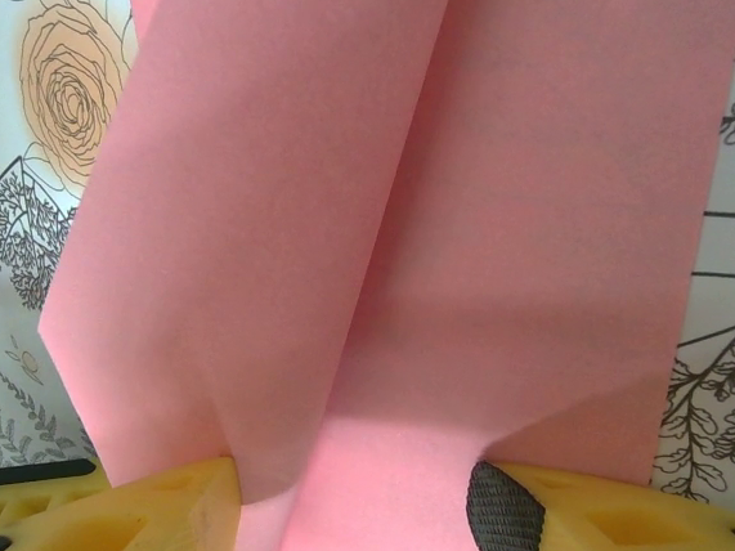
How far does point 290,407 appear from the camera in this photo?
0.088 metres

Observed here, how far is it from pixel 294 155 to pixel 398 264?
1.00 inches

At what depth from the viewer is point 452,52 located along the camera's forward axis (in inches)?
2.79

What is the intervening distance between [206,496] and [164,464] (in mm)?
21

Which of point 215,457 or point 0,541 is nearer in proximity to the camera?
point 0,541

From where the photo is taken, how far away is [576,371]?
76mm

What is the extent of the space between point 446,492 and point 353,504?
0.022 meters

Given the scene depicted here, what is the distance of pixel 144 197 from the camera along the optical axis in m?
0.075

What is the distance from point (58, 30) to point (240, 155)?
0.222 feet

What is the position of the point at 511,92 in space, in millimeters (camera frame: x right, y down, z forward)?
(20, -25, 69)

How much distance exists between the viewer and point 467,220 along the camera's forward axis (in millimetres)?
77

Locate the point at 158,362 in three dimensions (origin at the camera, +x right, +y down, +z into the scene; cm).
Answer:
(-3.5, 1.4, 8.2)

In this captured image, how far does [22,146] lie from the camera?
12.4 centimetres

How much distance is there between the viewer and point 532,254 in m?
0.074

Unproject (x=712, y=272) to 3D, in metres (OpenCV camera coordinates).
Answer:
(0.044, 0.000, 0.064)

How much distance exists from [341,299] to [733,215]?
5.4cm

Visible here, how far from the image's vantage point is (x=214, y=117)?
0.071 metres

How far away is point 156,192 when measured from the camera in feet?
0.246

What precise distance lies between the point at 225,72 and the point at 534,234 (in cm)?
4.9

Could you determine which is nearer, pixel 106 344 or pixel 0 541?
pixel 0 541
